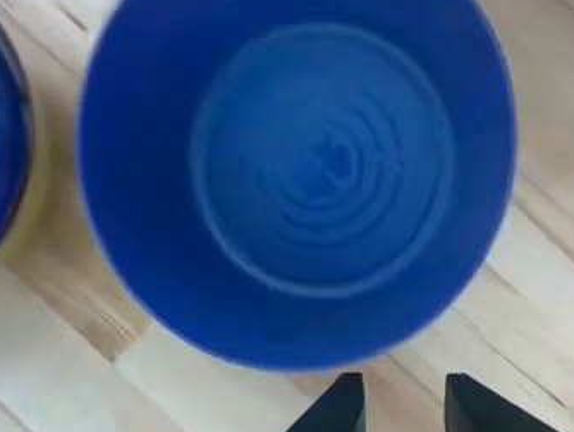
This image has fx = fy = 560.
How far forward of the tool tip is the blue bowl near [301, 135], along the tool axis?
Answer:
Around 9.9 cm
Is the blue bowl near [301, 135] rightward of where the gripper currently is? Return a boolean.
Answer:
False
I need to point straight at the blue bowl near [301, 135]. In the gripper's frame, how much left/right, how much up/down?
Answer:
Left: 2.8 cm, then up: 4.0 cm
